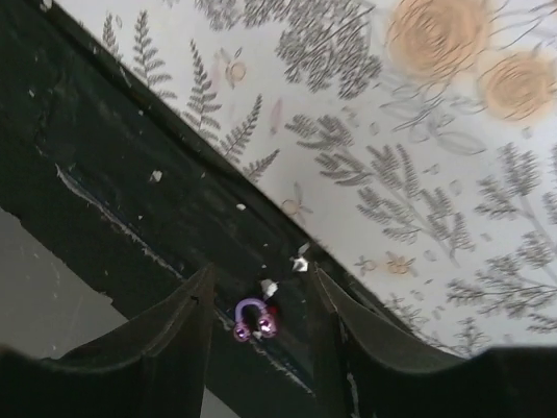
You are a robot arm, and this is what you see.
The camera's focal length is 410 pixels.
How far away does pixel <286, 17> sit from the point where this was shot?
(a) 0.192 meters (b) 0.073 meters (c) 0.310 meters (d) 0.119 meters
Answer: a
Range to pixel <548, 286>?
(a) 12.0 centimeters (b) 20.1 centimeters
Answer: b
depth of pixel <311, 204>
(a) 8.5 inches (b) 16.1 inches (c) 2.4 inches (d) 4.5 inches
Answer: a
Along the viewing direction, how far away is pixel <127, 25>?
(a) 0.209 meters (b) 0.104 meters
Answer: a
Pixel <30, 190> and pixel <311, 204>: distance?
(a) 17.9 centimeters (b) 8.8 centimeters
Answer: a
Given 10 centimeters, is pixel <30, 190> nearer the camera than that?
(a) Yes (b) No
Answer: b
